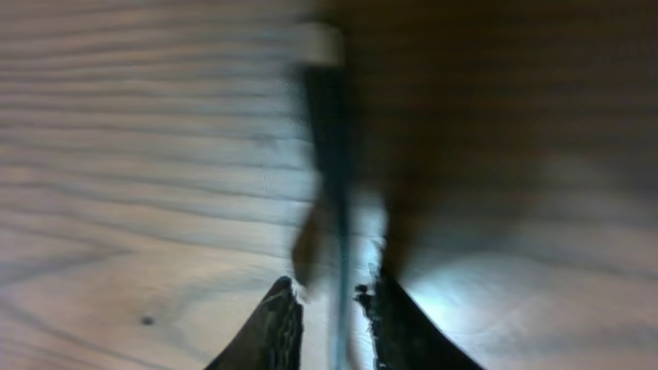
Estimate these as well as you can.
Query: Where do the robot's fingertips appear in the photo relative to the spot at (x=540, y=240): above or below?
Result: below
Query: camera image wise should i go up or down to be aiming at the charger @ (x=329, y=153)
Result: up
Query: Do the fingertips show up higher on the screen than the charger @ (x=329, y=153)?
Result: no
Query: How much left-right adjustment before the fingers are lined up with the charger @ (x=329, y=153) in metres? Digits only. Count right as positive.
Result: +0.001
